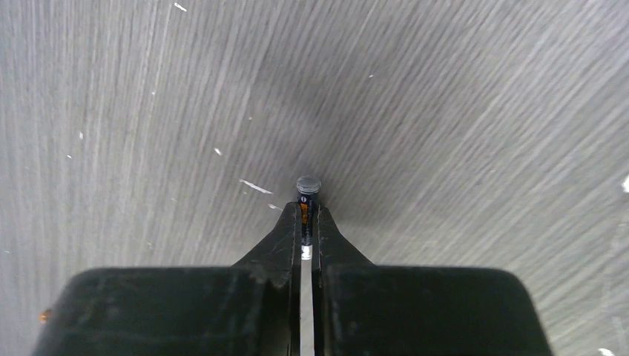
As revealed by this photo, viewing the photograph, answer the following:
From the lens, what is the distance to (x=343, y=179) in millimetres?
142

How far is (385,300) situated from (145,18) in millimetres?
158

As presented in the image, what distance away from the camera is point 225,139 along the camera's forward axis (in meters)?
0.153

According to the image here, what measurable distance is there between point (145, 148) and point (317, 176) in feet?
0.319

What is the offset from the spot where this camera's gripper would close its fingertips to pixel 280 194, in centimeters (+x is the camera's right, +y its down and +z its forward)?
(-1.4, -0.9, 0.6)

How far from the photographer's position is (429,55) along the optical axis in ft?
0.365

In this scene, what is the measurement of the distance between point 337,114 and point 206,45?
0.064 meters

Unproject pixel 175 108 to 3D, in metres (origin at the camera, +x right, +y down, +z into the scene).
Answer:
(-0.068, -0.034, 0.154)

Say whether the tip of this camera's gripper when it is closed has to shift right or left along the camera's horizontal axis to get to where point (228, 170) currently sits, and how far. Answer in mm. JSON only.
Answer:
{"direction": "left", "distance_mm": 41}

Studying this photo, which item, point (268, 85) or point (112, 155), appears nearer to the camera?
point (268, 85)

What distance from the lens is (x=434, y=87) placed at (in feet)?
0.377

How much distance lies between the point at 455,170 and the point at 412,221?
29mm

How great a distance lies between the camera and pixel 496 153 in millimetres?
117

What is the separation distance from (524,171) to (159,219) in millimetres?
187

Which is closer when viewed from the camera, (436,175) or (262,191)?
(436,175)

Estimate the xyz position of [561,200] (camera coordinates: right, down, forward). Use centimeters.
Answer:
(9.0, 0.8, 11.7)

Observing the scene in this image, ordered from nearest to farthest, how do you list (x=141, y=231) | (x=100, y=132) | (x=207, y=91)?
(x=207, y=91)
(x=100, y=132)
(x=141, y=231)

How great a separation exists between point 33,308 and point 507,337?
40.5cm

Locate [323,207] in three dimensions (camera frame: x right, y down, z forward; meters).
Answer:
(0.003, 0.013, 0.147)

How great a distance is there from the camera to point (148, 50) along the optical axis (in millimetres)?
146

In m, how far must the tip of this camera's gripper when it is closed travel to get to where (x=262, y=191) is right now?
0.027

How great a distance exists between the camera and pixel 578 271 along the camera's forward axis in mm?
125

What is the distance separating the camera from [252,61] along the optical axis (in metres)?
0.132

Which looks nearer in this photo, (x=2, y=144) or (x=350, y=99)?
(x=350, y=99)

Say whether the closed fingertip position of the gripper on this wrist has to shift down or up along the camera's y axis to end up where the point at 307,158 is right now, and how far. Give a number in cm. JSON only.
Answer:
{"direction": "up", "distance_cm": 2.6}

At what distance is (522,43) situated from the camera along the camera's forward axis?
0.102m

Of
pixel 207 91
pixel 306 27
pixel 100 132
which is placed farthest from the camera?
pixel 100 132
